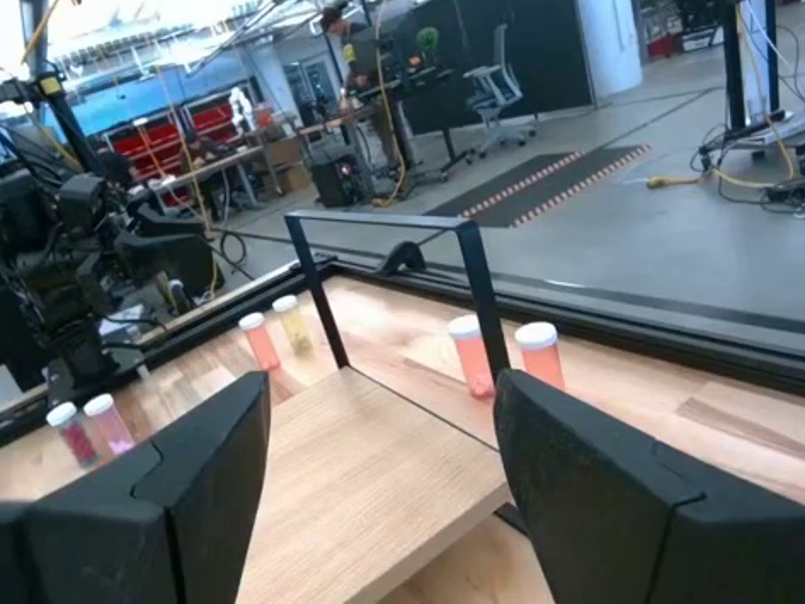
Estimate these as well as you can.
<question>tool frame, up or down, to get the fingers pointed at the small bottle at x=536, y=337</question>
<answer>down</answer>
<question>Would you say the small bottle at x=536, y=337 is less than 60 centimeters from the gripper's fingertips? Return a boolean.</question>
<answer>true</answer>
